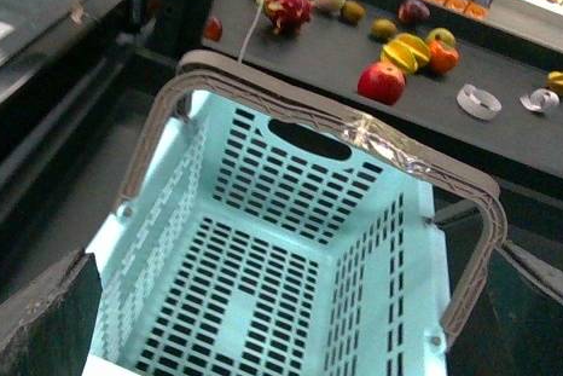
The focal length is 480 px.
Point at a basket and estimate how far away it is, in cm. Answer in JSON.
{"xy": [278, 317], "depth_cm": 58.9}
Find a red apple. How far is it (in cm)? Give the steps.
Position in the image: (382, 81)
Edges: (362, 72), (402, 92)
Span in pixels = sqrt((402 - 362)**2 + (92 - 72)**2) = 45 px
Actual span ~ 9.5 cm
Depth = focal length * actual span / span in pixels = 480 * 9.5 / 45 = 101.3 cm
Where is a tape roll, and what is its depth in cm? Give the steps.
Position in the image: (476, 102)
Edges: (459, 91), (496, 114)
Span in pixels = sqrt((496 - 459)**2 + (114 - 91)**2) = 44 px
Actual span ~ 10.3 cm
Depth = focal length * actual span / span in pixels = 480 * 10.3 / 44 = 112.4 cm
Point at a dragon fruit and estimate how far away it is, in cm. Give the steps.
Position in the image: (285, 5)
Edges: (263, 10), (309, 10)
Span in pixels = 309 - 263 = 46 px
Actual span ~ 11.1 cm
Depth = focal length * actual span / span in pixels = 480 * 11.1 / 46 = 115.8 cm
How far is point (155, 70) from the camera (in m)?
0.82
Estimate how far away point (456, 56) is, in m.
1.25
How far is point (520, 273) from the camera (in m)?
0.09
